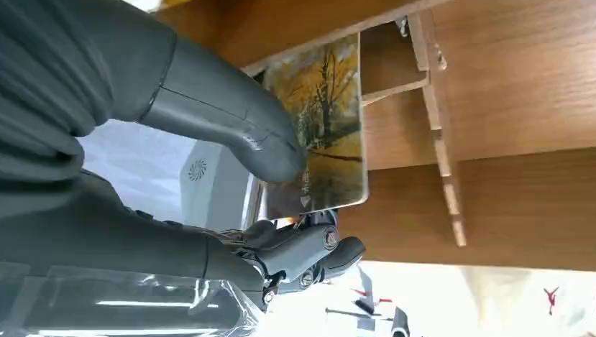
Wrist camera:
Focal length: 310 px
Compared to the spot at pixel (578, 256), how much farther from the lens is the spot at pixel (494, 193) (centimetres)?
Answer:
Approx. 3.1 centimetres
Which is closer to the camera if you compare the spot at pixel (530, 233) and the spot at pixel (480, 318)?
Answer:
The spot at pixel (530, 233)
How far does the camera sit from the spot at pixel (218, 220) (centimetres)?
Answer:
Approx. 114.6 centimetres
